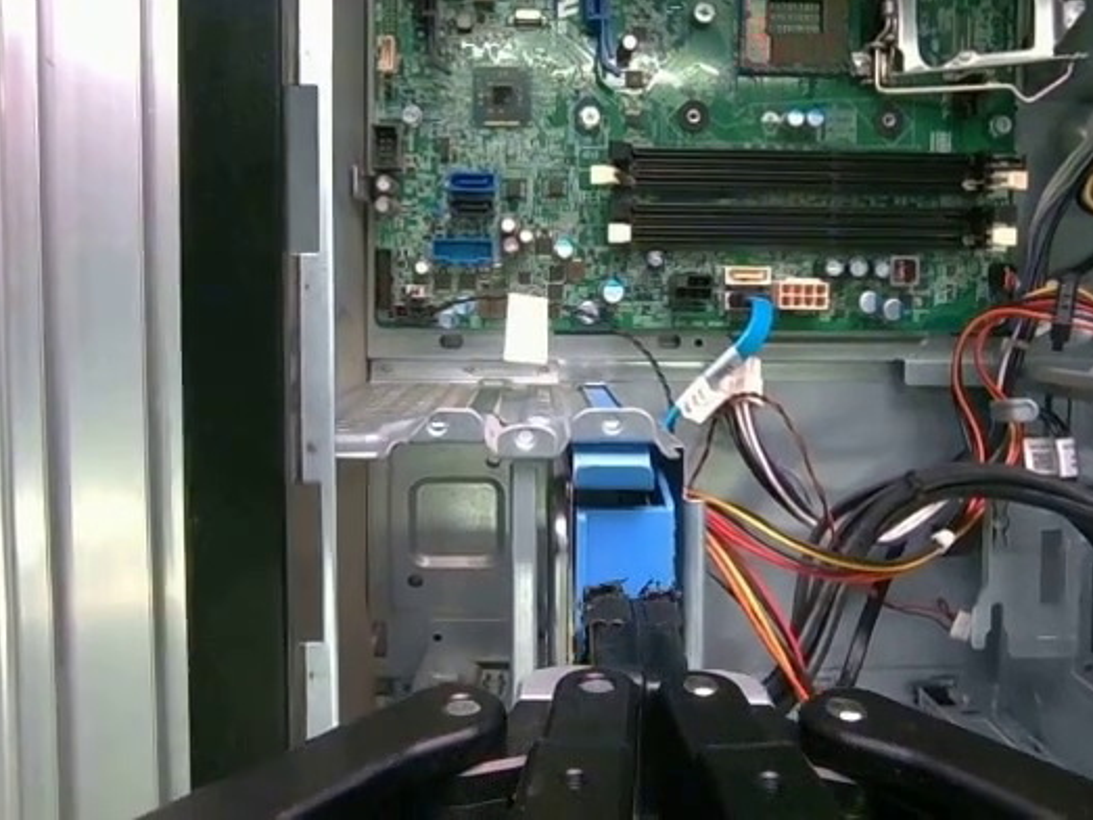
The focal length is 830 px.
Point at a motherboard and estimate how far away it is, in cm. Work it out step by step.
Position in the image: (638, 124)
Edge pixels: (375, 74), (1000, 74)
Size in the image = 1000 - 375 = 625 px
Actual size ≈ 23.3 cm
Distance = focal length * actual size / size in the image = 830 * 23.3 / 625 = 30.9 cm
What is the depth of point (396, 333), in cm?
31.5
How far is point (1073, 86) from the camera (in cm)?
31.1
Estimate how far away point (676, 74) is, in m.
0.312
